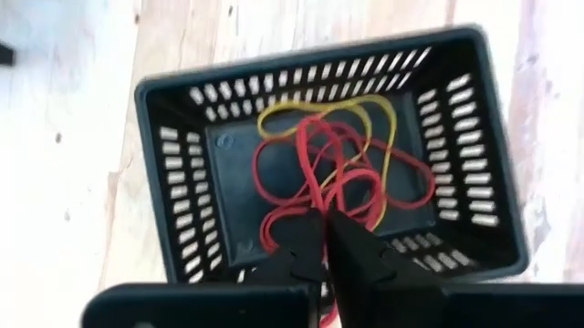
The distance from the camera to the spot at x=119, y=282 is 6.7 in.
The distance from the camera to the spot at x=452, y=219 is 6.5 in.
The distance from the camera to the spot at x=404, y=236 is 6.8 in.
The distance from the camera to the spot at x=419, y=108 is 6.8 in.
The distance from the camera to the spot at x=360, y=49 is 5.0 in.
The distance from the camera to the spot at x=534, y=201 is 7.3 in.
